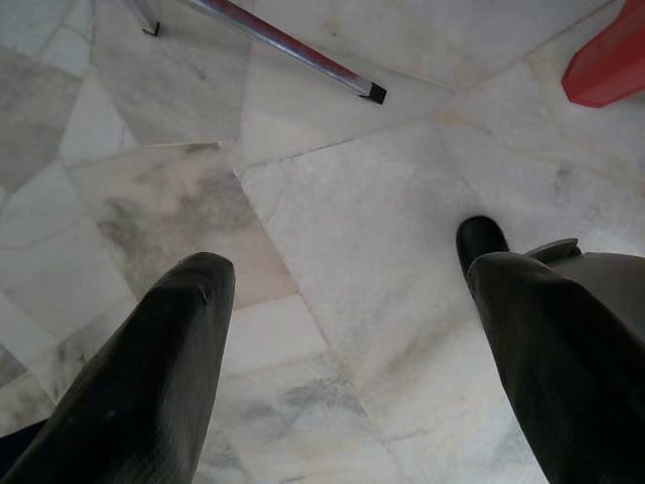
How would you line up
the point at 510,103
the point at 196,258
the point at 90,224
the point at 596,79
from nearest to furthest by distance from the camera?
the point at 196,258
the point at 596,79
the point at 510,103
the point at 90,224

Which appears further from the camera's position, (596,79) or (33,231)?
(33,231)

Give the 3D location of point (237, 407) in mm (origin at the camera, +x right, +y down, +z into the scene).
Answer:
(-162, 304, 757)

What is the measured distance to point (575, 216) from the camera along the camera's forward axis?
58.3 cm

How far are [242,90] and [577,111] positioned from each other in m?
0.498

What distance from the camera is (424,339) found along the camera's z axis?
0.652m

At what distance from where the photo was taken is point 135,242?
2.517ft

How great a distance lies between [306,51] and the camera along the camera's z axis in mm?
495

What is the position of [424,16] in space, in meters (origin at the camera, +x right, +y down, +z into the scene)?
(0.143, -0.326, 0.591)

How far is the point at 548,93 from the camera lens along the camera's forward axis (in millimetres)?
570

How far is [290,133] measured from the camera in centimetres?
65.7

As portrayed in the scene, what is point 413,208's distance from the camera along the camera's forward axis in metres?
0.630

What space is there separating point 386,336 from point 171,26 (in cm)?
62.2

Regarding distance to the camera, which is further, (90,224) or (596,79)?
(90,224)

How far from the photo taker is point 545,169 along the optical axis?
58.4 cm

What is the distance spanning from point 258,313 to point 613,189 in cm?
57.1

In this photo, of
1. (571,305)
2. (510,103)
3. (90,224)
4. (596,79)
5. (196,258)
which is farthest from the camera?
(90,224)

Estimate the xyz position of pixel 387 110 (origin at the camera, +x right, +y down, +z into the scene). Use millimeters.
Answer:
(93, -199, 620)

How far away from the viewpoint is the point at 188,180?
28.11 inches

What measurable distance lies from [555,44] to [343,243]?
16.10 inches

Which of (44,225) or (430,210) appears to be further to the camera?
(44,225)

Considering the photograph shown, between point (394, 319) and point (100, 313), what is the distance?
58.8 cm

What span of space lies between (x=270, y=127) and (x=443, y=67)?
278 mm
